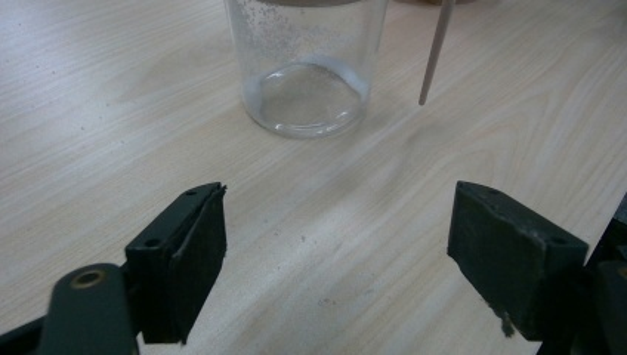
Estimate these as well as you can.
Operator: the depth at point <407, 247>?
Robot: It's roughly 14.8cm from the lens.
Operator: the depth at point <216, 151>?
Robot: It's roughly 17.9cm from the lens.
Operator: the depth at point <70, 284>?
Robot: It's roughly 6.0cm from the lens.
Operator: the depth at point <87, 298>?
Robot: It's roughly 5.6cm from the lens.
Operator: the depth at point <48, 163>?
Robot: It's roughly 16.9cm from the lens.
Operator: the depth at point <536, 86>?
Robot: It's roughly 22.4cm from the lens.
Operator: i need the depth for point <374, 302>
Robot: Looks like 13.2cm.
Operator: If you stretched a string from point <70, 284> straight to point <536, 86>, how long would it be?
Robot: My estimate is 27.3cm.
